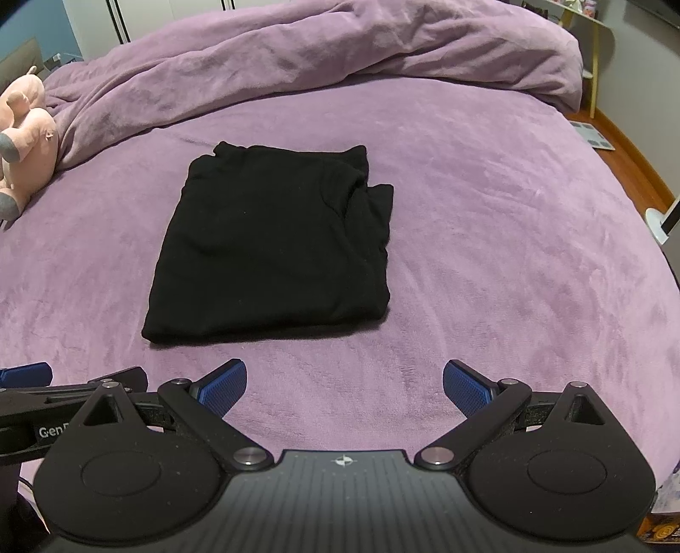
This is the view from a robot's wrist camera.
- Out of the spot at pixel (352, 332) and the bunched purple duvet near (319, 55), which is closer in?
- the spot at pixel (352, 332)
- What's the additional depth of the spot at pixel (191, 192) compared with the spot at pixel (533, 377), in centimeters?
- 11.7 cm
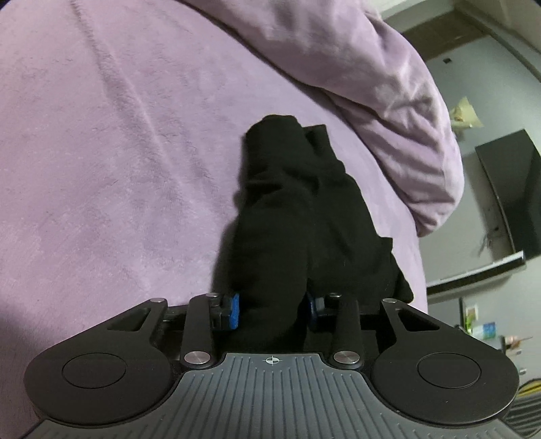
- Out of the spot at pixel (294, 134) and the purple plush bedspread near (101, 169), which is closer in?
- the purple plush bedspread near (101, 169)
